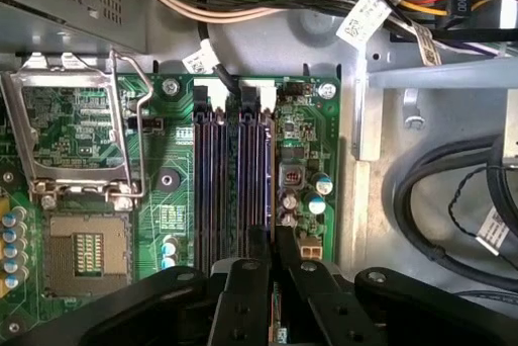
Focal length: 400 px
What does the CPU socket measure across? Tell me briefly.
Probably around 41 mm.
What's the depth of the green motherboard in this frame? Tell me briefly.
189 mm or so.
